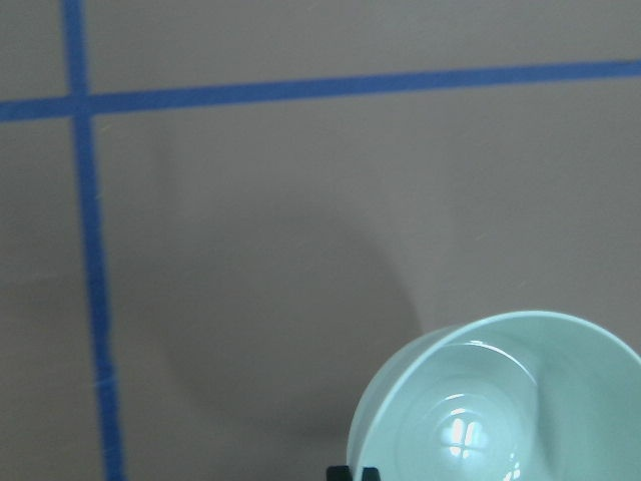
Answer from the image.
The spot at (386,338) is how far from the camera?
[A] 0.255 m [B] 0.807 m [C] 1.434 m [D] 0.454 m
[A]
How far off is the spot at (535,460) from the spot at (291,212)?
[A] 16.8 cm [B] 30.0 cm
[A]
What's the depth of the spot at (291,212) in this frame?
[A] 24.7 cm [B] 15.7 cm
[A]
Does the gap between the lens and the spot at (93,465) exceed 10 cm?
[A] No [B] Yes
[B]
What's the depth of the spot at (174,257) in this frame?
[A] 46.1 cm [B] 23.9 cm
[B]
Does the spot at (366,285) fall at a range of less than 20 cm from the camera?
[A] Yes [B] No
[B]
